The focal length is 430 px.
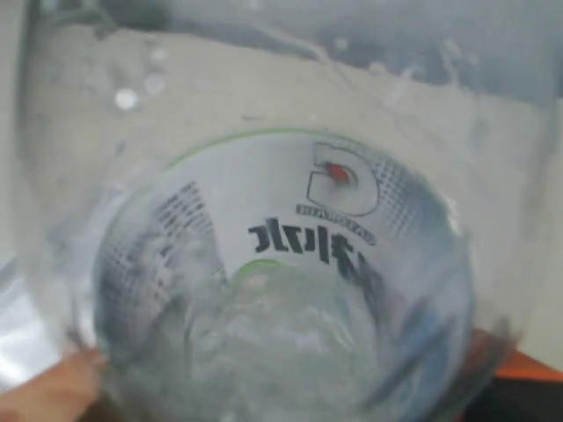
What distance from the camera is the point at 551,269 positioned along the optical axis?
0.379 m

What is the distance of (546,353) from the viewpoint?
0.333m

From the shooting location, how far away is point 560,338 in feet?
1.121
